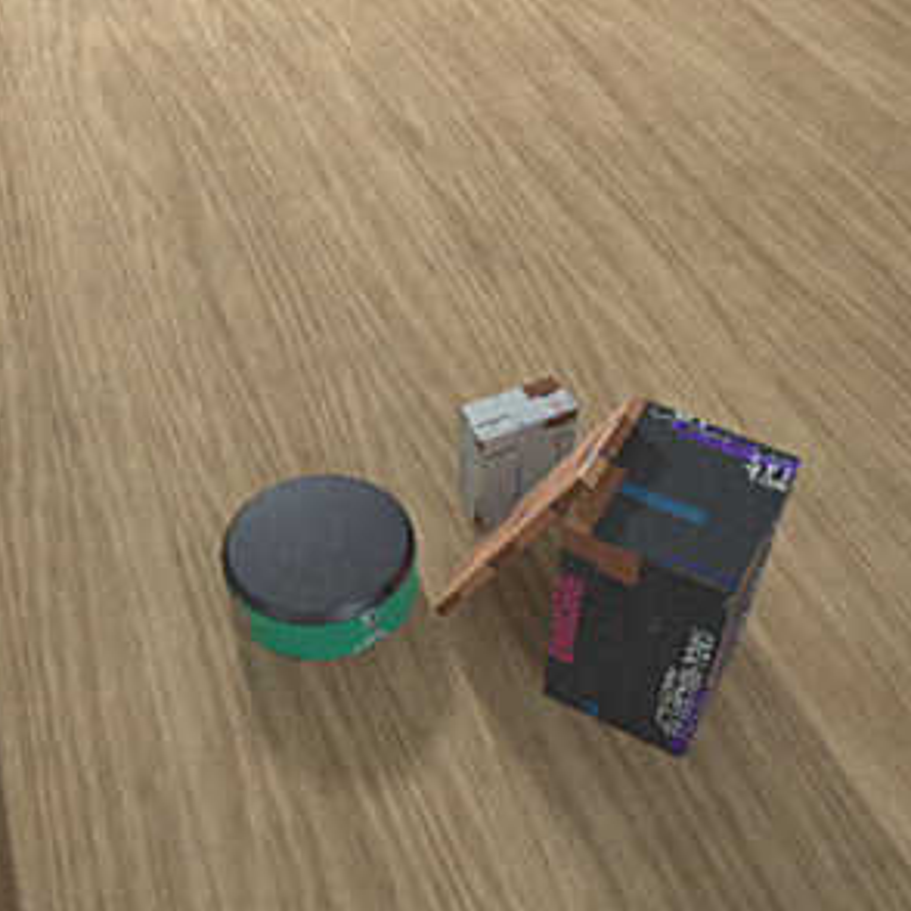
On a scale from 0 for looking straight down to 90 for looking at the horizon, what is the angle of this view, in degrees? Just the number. 43
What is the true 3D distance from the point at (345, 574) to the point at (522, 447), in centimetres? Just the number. 10.0
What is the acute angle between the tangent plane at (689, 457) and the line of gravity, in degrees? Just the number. 90
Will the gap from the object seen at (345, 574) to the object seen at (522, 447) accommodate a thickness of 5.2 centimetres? no
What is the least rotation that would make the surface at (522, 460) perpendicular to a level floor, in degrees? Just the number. 0
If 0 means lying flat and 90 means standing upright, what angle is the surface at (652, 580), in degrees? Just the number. 89
